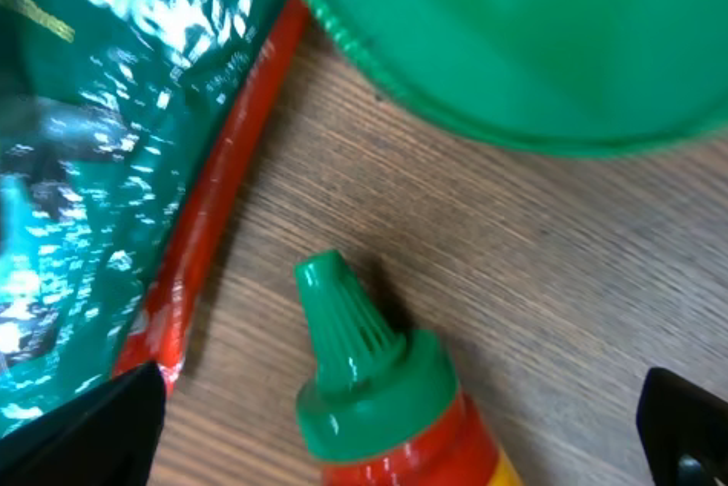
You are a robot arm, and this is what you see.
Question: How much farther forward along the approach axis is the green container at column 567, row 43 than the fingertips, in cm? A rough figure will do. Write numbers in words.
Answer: six centimetres

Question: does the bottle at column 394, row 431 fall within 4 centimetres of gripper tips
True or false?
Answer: true

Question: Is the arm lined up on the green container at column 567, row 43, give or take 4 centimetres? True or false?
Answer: false

